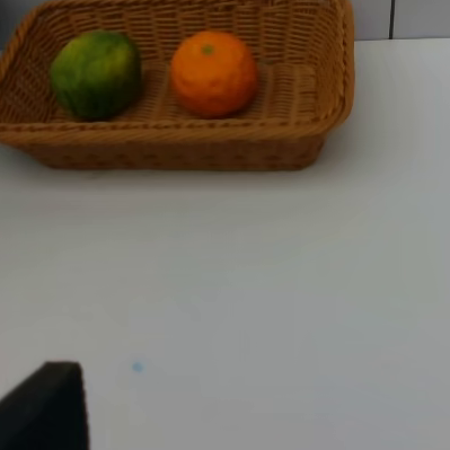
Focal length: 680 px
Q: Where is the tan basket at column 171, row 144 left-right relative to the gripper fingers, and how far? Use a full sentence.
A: I need to move sideways to line up with the tan basket at column 171, row 144, and the move is 3.1 in to the left.
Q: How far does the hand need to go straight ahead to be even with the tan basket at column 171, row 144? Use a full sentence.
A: Only counting the approach direction, the tan basket at column 171, row 144 is forward of the fingertip plane by 15.6 in.
